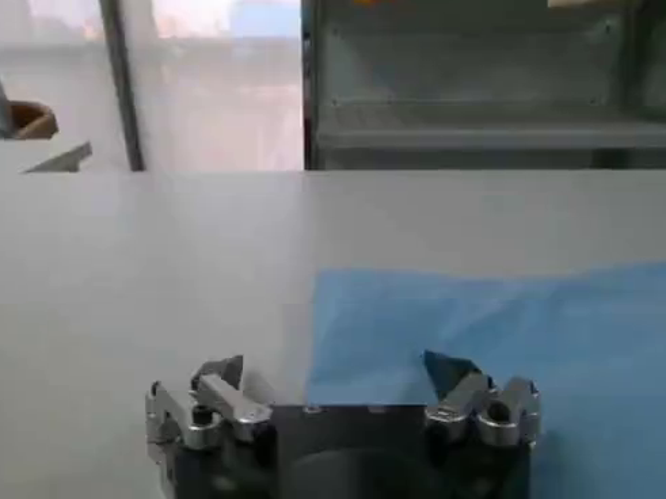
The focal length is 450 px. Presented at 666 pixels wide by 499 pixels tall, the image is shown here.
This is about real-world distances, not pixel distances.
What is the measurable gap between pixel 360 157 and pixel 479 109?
0.372 m

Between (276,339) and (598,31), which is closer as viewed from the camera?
(276,339)

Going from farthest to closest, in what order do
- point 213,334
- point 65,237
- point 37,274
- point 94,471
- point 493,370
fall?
point 65,237
point 37,274
point 213,334
point 493,370
point 94,471

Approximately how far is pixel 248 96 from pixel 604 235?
138.9 centimetres

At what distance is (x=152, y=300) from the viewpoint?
294 mm

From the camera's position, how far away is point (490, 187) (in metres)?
0.511

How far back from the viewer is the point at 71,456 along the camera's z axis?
0.602 feet

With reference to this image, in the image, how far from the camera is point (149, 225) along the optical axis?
40.7 cm

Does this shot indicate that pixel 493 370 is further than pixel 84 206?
No

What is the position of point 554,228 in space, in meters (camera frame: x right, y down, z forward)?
(0.196, -0.019, 0.408)

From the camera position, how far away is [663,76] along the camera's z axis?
1230mm

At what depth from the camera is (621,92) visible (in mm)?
1364

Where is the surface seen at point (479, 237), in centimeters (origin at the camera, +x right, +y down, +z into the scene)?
(12.4, -1.0, 38.9)

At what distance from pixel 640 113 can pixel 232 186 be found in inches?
49.96

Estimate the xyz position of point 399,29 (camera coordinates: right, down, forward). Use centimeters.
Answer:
(18.9, -63.5, 130.5)

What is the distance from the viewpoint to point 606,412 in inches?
8.25

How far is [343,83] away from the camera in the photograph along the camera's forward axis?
4.477 feet

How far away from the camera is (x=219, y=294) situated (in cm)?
30.1

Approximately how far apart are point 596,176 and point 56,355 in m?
0.577

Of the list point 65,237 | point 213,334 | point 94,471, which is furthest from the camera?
point 65,237

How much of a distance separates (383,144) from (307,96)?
0.774ft

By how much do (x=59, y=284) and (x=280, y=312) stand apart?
167mm

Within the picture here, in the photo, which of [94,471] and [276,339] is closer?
[94,471]
